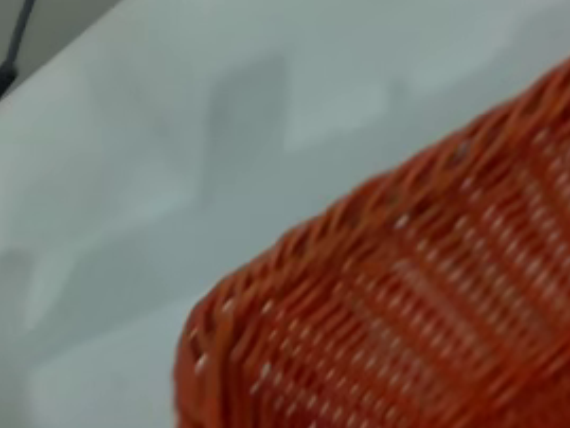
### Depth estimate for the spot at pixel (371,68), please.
58.5 centimeters

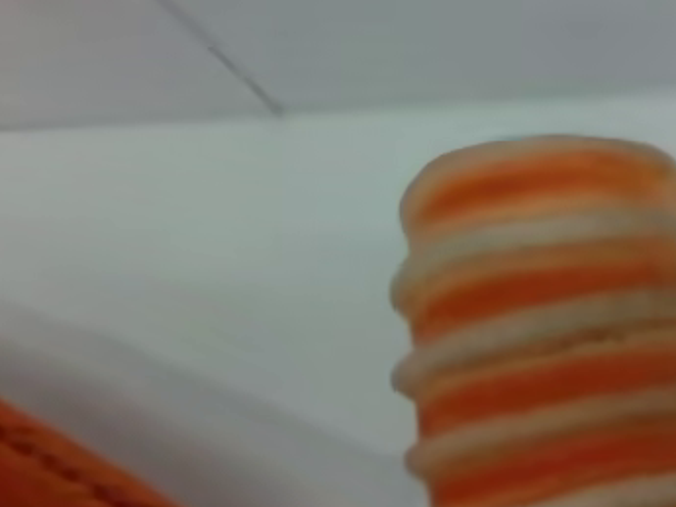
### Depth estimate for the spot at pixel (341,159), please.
45.5 centimeters

